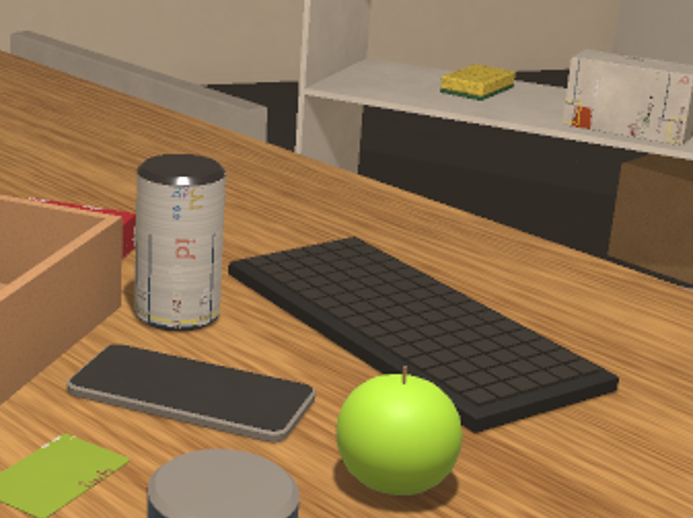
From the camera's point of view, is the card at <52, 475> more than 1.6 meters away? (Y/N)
N
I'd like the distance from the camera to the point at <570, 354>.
approx. 1.000 meters
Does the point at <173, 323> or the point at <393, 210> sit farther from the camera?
the point at <393, 210>
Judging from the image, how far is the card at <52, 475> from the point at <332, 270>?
approx. 0.363 meters
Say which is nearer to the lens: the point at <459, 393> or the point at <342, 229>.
the point at <459, 393>
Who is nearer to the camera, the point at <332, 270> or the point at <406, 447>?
the point at <406, 447>
